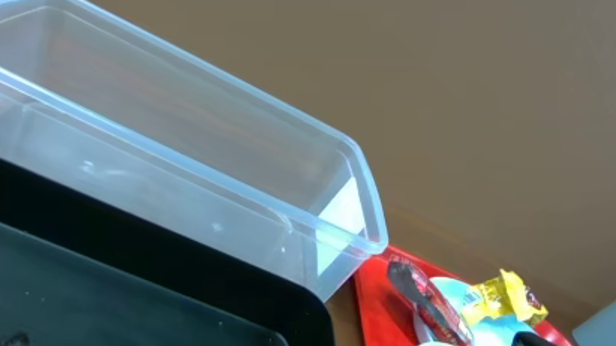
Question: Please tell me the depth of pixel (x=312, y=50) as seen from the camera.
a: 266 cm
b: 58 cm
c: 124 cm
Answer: b: 58 cm

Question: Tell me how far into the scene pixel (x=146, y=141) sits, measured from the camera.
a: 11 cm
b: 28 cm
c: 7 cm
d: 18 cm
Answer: b: 28 cm

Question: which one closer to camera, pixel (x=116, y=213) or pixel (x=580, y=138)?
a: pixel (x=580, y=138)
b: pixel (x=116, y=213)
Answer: b: pixel (x=116, y=213)

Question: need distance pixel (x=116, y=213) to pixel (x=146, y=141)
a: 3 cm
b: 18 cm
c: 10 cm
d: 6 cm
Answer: d: 6 cm

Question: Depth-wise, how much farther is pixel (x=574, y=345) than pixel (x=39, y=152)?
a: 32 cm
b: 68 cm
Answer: a: 32 cm

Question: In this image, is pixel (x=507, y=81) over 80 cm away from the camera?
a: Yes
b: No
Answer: b: No

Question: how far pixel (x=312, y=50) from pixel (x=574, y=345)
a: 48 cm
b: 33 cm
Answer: a: 48 cm

